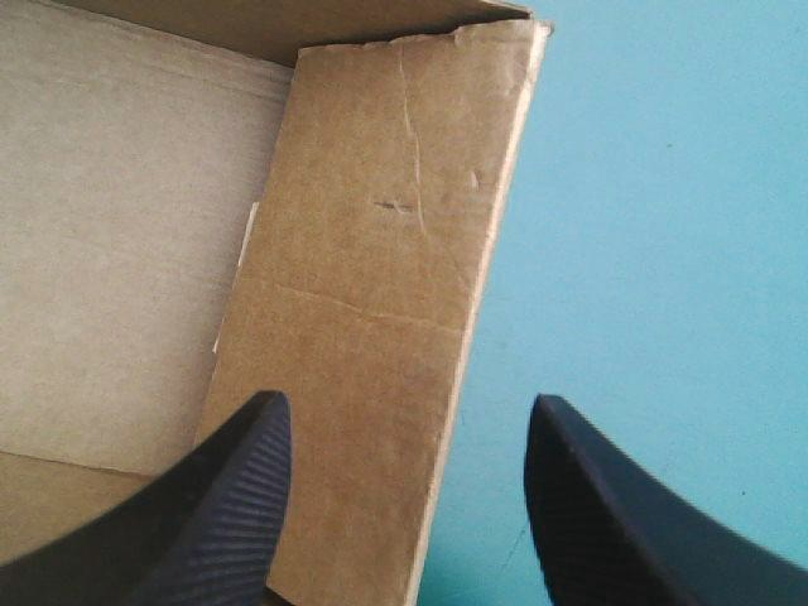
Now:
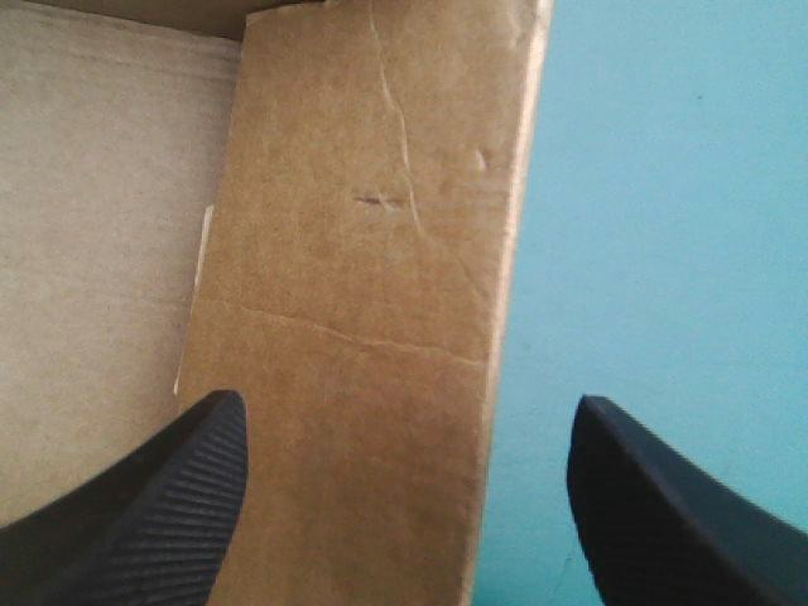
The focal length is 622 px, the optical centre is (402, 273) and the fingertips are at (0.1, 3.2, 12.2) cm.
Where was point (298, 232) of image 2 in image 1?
[327, 227]
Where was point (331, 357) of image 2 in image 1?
[345, 325]
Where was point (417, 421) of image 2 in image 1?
[407, 373]
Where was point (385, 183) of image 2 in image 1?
[400, 192]
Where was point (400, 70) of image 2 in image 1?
[419, 105]
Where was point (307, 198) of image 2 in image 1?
[336, 201]
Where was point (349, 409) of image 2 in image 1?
[355, 365]
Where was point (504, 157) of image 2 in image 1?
[492, 178]
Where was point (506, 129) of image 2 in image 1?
[496, 157]
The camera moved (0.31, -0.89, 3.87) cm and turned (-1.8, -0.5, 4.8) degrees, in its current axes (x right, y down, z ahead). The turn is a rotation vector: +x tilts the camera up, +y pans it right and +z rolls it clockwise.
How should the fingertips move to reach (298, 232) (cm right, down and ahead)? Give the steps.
In image 1: (327, 227)
Lens distortion: small
Without the rotation = (327, 227) rotated by (1.8, 0.5, -4.8) degrees = (328, 214)
Disparity in x = 328 − 298 = 30 px
Pixels from centre = 328 − 402 = -74 px
Depth = (focal length × move right − pixels from centre × move ahead) / disparity = (622 × 0.31 − (-74) × 3.87) / 30 = (192.82 − (-286.38)) / 30 = 479.2 / 30 = 16.0 cm
Right of the camera = (x − centre x) × depth / focal length = (298 − 402) × 16.0 / 622 = -2.7 cm
Down from the camera = (y − centre y) × depth / focal length = (232 − 273) × 16.0 / 622 = -1.1 cm
Offset = (right, down, depth) − fingertips = (-2.7, -1.1, 16.0) − (0.1, 3.2, 12.2) = (-2.8, -4.3, 3.8) cm
Between the fingers? no
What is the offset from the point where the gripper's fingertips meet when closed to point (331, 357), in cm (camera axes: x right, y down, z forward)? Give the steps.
In image 1: (345, 325)
Lens distortion: small
Without the rotation = (345, 325) rotated by (1.8, 0.5, -4.8) degrees = (354, 310)
Disparity in y = 310 − 357 = -47 px
Pixels from centre = 310 − 273 = 37 px
Depth = (focal length × move down − pixels from centre × move ahead) / disparity = (622 × (-0.89) − 37 × 3.87) / (-47) = (-553.58 − 143.19) / (-47) = -696.77 / (-47) = 14.8 cm
Right of the camera = (x − centre x) × depth / focal length = (331 − 402) × 14.8 / 622 = -1.7 cm
Down from the camera = (y − centre y) × depth / focal length = (357 − 273) × 14.8 / 622 = 2.0 cm
Offset = (right, down, depth) − fingertips = (-1.7, 2.0, 14.8) − (0.1, 3.2, 12.2) = (-1.8, -1.2, 2.6) cm
Between the fingers? no
